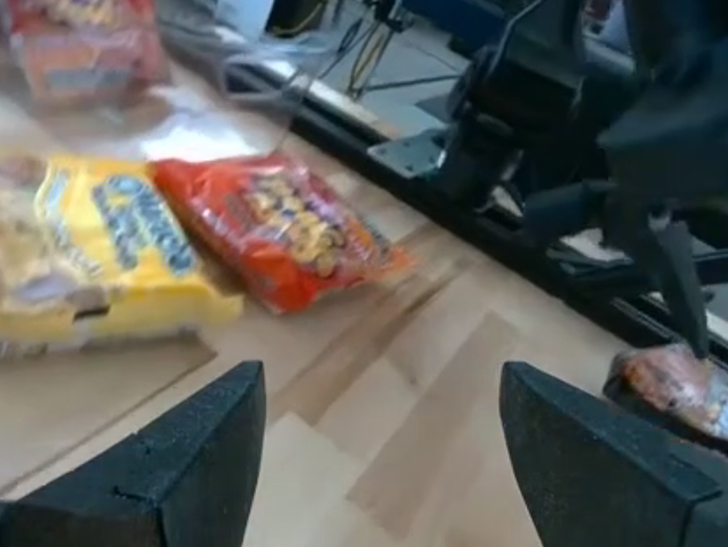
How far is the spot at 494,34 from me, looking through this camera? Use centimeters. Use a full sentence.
The z-distance from the camera to the spot at 494,34 is 83.1 centimeters.
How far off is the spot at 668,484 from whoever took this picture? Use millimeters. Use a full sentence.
In this image, the depth of the spot at 668,484 is roughly 63 millimeters.
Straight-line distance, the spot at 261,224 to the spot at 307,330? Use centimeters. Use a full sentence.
Between the spot at 261,224 and the spot at 307,330, the distance is 6.5 centimeters.
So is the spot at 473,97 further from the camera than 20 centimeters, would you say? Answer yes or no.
Yes.
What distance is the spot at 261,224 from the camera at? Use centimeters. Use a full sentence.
Along the camera's viewing axis, the spot at 261,224 is 32.0 centimeters out.
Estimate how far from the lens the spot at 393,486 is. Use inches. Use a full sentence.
The spot at 393,486 has a depth from the camera of 10.0 inches.
